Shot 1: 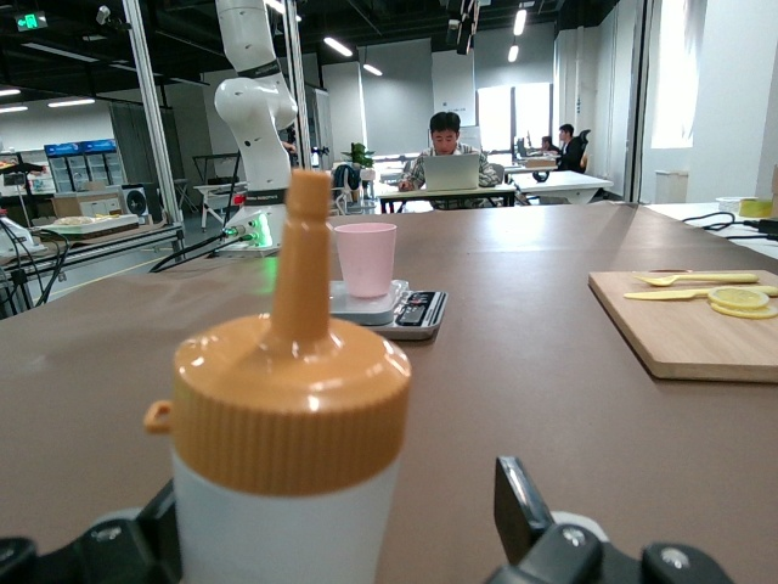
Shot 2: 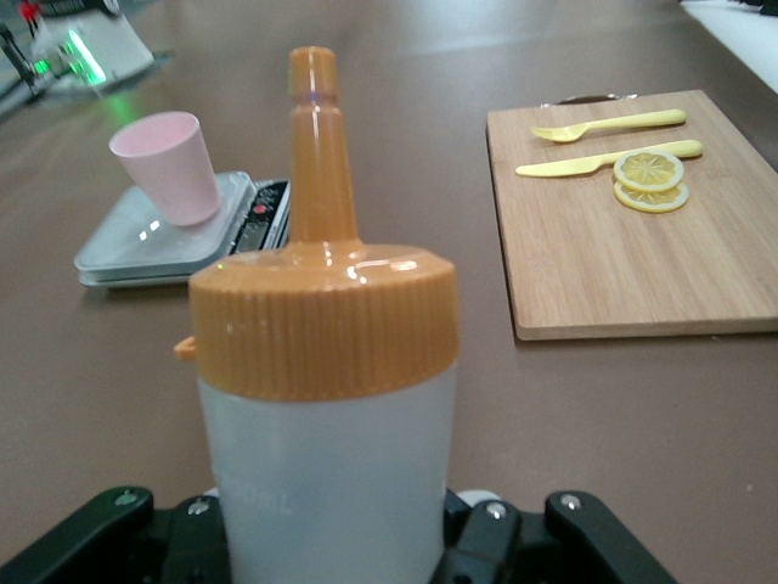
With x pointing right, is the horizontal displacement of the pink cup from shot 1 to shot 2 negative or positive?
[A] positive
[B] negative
B
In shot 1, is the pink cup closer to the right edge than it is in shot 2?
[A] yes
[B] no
A
